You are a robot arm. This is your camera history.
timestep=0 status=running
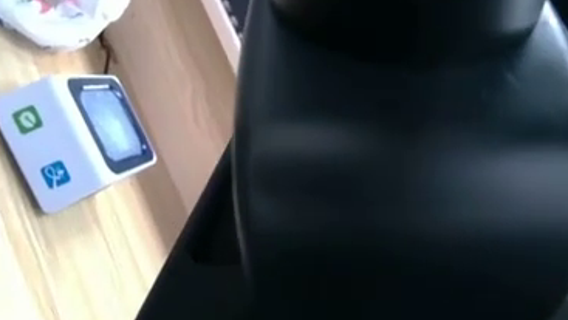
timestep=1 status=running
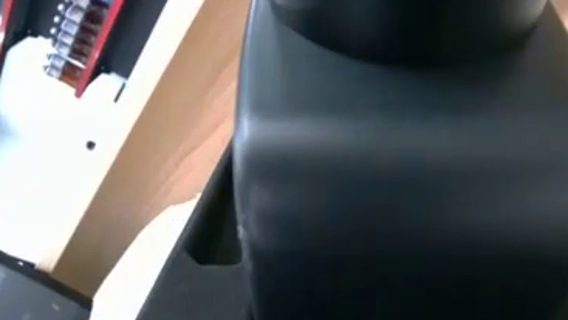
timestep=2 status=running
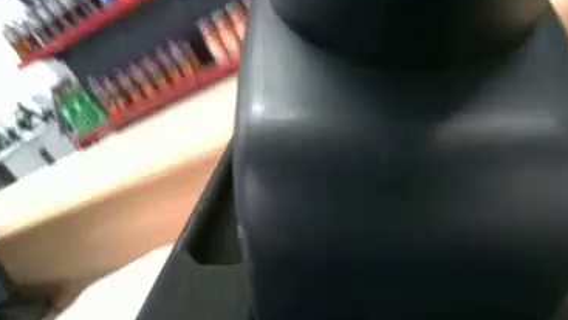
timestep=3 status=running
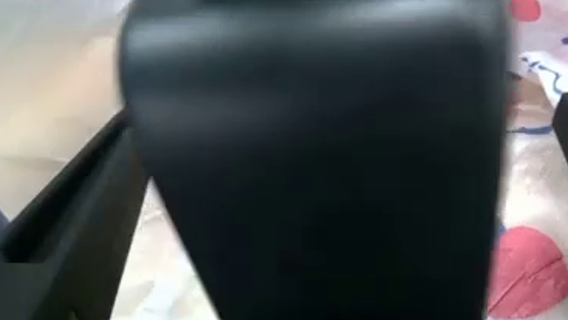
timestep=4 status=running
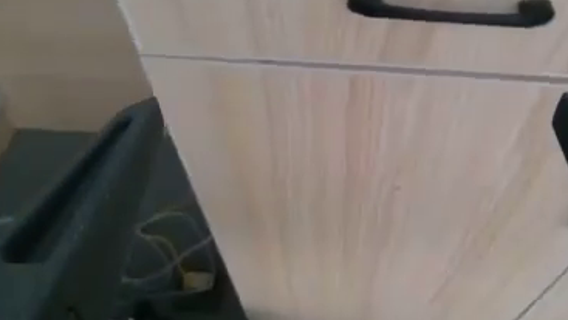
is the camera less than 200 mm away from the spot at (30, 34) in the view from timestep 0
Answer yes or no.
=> no
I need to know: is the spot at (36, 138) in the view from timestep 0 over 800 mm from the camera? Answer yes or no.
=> no
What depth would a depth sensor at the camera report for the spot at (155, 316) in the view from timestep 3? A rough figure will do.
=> That's 127 mm.
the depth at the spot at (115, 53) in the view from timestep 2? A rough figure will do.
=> Depth: 2128 mm.
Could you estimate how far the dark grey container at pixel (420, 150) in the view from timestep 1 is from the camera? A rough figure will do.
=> It's 48 mm away.
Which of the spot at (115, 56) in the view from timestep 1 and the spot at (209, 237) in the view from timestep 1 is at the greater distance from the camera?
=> The spot at (115, 56) in the view from timestep 1 is further.
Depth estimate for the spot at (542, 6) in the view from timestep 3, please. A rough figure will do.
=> Depth: 129 mm.
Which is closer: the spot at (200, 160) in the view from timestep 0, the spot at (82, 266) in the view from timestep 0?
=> It looks like the spot at (82, 266) in the view from timestep 0 is nearer.
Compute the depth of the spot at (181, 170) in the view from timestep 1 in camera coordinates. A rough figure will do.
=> Estimated at 564 mm.
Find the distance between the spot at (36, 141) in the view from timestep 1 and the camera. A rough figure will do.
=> 4079 mm, roughly.
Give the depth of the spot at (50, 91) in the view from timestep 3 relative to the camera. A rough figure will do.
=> Depth: 200 mm.
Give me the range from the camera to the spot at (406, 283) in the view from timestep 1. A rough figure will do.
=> Maybe 54 mm.
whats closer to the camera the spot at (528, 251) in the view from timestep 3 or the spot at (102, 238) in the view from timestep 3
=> Going with the spot at (102, 238) in the view from timestep 3.
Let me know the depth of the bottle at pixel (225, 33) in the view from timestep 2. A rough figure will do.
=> It's 1850 mm away.
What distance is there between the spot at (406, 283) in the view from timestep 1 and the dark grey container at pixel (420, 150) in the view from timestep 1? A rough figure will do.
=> It's about 15 mm.
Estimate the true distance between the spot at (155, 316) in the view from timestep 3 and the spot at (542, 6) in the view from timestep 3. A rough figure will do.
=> Best guess: 127 mm.
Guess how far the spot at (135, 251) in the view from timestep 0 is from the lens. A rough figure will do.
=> 515 mm, roughly.
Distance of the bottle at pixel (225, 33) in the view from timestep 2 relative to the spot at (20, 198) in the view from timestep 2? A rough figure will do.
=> 1312 mm or so.
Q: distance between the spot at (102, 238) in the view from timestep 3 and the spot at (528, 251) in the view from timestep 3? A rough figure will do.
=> Around 92 mm.
